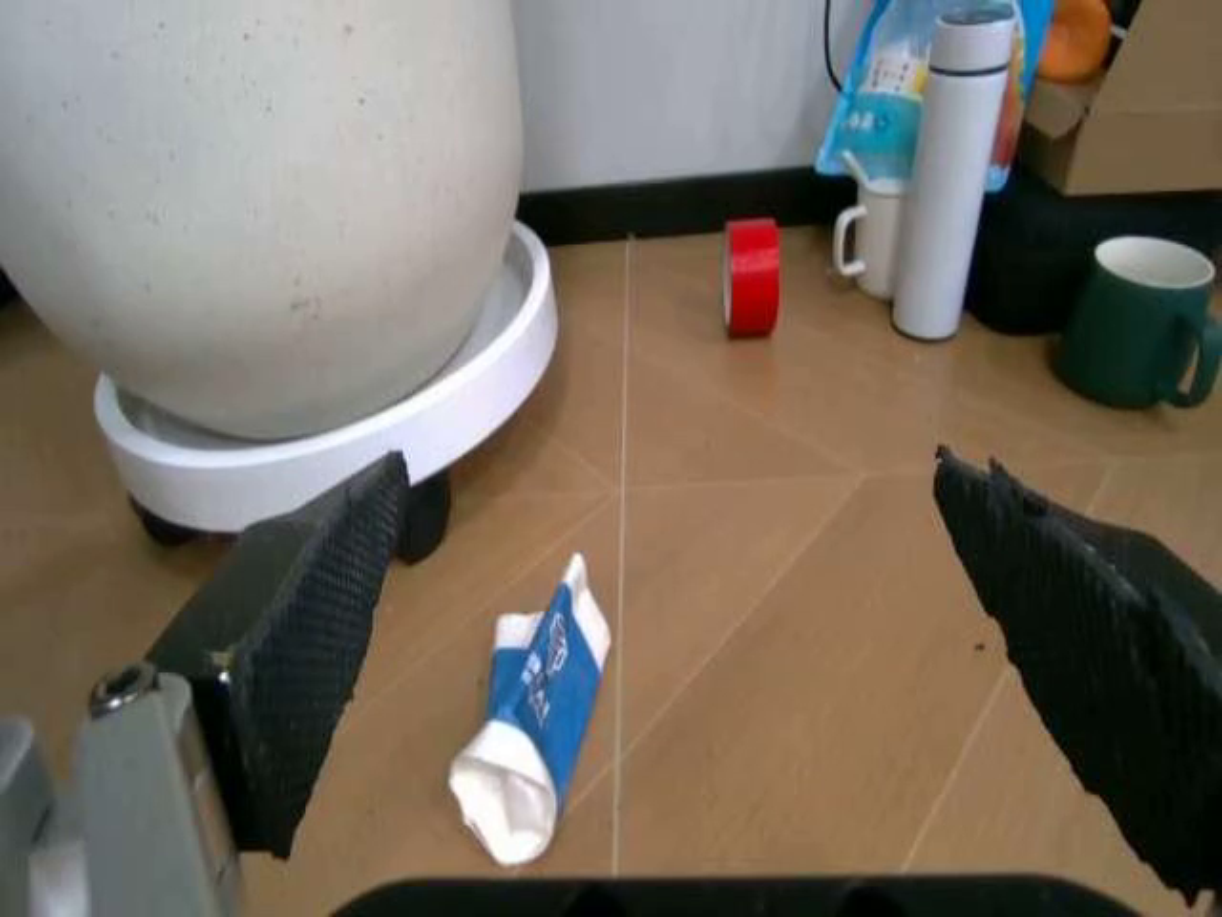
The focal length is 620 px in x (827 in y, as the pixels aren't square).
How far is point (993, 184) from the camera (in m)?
0.590
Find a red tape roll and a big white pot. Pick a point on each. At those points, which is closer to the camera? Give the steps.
Red tape roll: at (753, 239), depth ~ 63.5 cm
Big white pot: at (260, 191), depth ~ 34.9 cm
Depths: 34.9 < 63.5
Closer: big white pot
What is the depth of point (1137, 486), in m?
0.479
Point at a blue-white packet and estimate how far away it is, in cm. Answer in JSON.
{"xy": [510, 774], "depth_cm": 32.6}
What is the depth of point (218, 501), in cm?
43.3
